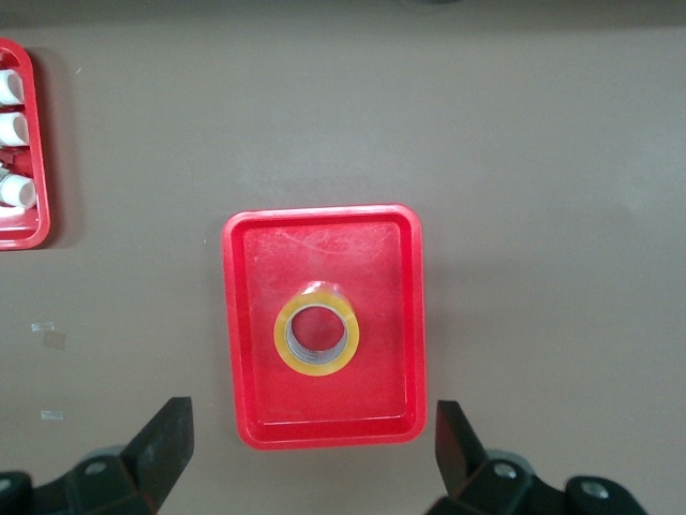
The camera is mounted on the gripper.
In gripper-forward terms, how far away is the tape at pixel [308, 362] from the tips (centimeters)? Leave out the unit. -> 37.1
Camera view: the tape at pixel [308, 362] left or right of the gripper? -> left
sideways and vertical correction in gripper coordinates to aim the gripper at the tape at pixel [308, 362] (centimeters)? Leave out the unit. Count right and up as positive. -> [-3.5, -11.9]
